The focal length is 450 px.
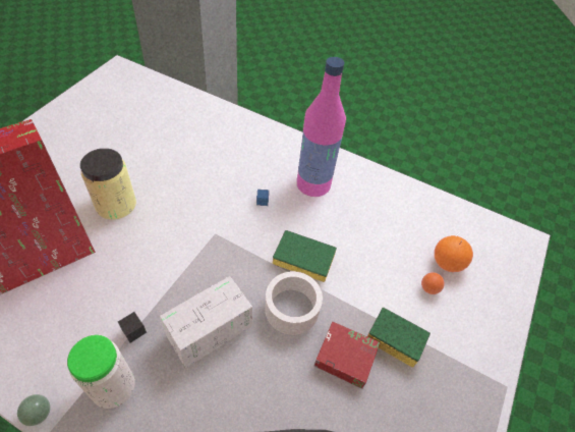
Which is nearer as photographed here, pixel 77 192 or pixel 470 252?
pixel 470 252

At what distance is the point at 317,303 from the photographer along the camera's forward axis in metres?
0.761

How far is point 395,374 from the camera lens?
745mm

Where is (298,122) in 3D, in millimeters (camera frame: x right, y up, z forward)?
(60, 496, 2425)

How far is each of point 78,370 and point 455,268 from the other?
2.109ft

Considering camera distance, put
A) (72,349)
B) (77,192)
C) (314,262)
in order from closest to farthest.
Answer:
(72,349), (314,262), (77,192)

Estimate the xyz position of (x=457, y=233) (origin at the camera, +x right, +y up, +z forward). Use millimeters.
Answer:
(347, -36, 934)

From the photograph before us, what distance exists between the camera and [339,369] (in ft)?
2.344

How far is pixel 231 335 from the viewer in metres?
0.749

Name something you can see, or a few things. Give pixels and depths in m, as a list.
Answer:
- box (11, 211): 0.674 m
- ball (433, 283): 0.817 m
- bottle (322, 135): 0.833 m

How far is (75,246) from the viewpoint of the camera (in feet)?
2.636

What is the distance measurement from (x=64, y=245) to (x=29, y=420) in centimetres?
28.3

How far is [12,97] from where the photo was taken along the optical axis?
2.388 meters

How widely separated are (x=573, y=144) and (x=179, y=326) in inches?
99.61

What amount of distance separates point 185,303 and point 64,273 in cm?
26.5

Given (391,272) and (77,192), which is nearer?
(391,272)

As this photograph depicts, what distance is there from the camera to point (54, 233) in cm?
75.4

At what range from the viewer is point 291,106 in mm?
2504
